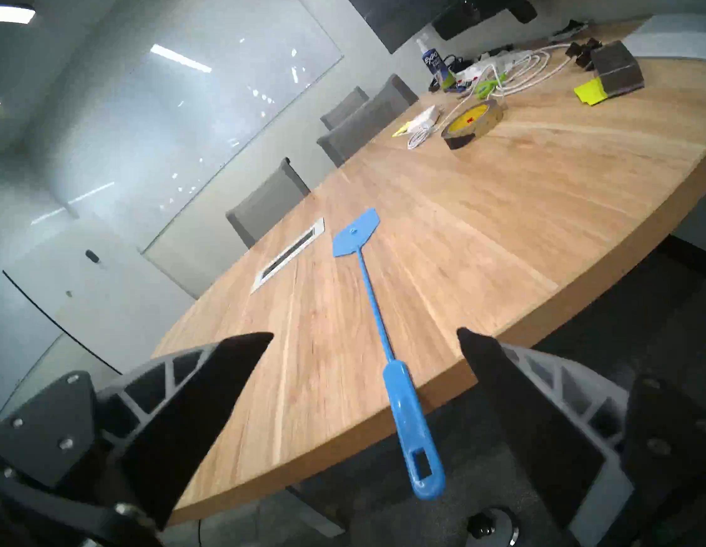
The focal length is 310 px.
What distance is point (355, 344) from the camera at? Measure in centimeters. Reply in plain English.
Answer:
In camera coordinates, point (355, 344) has a depth of 32 cm.
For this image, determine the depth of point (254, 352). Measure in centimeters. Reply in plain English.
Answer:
The range from the camera to point (254, 352) is 10 cm.
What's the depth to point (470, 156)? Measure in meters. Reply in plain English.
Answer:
Looking through the camera, point (470, 156) is about 0.45 m away.
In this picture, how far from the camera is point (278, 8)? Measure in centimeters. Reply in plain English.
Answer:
In camera coordinates, point (278, 8) has a depth of 227 cm.
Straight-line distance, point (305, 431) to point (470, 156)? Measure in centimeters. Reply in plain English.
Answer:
The distance from point (305, 431) to point (470, 156) is 44 cm.
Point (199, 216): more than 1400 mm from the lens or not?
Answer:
Yes
